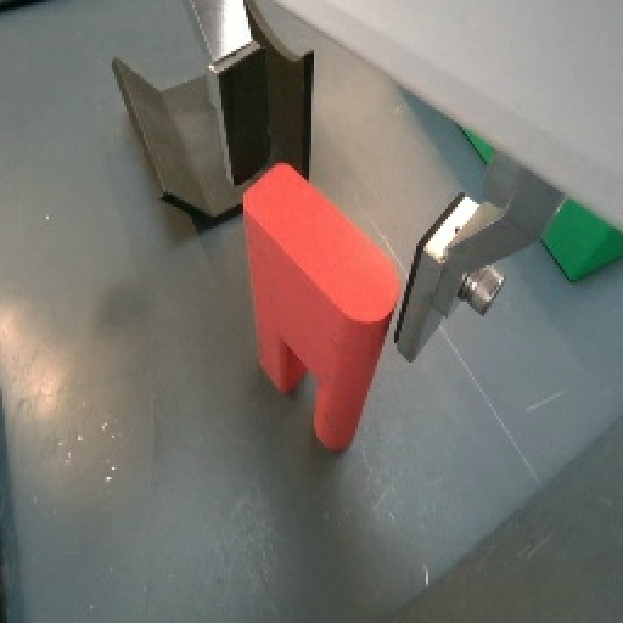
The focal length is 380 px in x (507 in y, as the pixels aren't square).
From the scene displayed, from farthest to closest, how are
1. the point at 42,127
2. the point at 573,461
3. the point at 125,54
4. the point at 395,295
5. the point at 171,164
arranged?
1. the point at 125,54
2. the point at 42,127
3. the point at 171,164
4. the point at 573,461
5. the point at 395,295

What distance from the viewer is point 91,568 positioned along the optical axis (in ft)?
0.59

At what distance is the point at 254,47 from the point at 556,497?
0.679 ft

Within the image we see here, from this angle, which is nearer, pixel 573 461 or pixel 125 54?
pixel 573 461

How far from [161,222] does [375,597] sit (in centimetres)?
21.9

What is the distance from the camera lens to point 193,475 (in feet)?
0.65

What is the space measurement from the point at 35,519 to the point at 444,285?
0.21 m

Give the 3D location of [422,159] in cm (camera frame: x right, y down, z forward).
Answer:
(9.4, -9.1, 30.0)

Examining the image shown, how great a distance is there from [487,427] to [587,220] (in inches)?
4.65

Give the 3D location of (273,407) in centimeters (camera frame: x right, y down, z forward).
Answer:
(-1.7, 4.1, 21.4)

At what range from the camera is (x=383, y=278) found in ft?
0.42

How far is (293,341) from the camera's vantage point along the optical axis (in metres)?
0.17

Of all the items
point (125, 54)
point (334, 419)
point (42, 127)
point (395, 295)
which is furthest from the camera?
point (125, 54)

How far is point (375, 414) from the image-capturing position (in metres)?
0.21

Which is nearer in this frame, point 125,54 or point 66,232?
point 66,232

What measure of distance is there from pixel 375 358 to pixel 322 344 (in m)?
0.02

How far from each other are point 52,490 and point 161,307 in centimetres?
9.3

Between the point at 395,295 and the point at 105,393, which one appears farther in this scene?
the point at 105,393

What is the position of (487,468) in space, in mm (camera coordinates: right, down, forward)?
(99, 64, 203)

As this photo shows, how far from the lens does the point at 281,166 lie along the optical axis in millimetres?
148

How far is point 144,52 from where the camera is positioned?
0.35 metres

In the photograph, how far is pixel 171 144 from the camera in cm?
27.2

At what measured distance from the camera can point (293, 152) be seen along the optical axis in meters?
0.28
